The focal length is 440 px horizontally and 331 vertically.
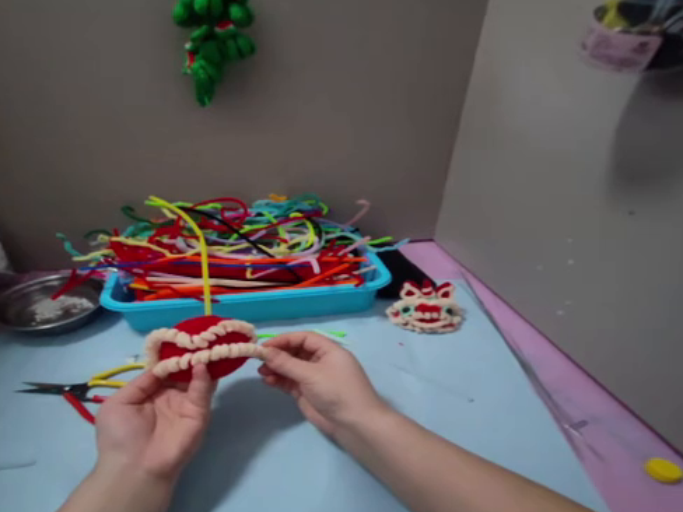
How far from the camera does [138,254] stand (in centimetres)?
55.5

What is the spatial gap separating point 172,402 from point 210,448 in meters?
0.08

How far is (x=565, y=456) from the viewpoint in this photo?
1.284ft

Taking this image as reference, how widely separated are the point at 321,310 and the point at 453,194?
33.7cm

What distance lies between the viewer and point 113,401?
31.1 cm

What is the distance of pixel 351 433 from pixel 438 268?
434 mm

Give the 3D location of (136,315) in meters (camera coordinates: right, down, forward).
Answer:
(-0.256, 0.099, 0.516)

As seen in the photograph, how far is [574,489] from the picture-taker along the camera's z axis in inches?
14.21

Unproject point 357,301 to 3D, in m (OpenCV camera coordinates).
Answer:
(0.020, 0.083, 0.588)

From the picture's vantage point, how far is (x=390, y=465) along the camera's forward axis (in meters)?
0.30

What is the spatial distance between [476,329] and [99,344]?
1.570ft

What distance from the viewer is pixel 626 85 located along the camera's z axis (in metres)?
0.43

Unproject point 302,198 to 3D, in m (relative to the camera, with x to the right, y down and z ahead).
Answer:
(-0.063, -0.114, 0.690)

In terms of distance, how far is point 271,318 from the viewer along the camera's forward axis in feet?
1.79

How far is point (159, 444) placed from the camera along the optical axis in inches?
11.22

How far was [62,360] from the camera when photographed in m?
0.48
